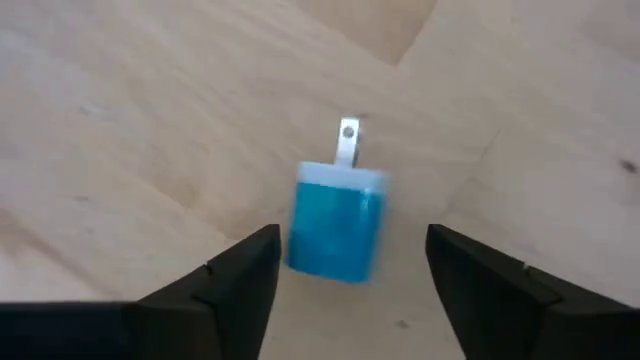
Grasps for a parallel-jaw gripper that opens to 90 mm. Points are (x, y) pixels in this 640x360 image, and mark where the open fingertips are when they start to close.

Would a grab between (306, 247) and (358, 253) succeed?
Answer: No

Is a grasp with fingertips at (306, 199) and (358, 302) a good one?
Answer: No

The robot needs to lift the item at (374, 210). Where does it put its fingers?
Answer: [[271, 207], [406, 229]]

